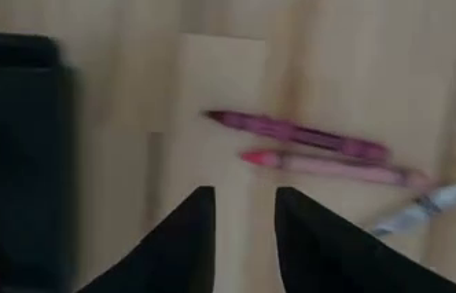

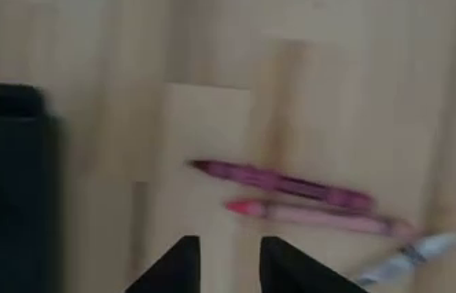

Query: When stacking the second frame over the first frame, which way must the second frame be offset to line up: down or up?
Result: Up.
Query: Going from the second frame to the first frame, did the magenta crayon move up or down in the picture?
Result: Up.
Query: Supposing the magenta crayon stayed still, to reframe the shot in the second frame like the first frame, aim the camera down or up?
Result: Down.
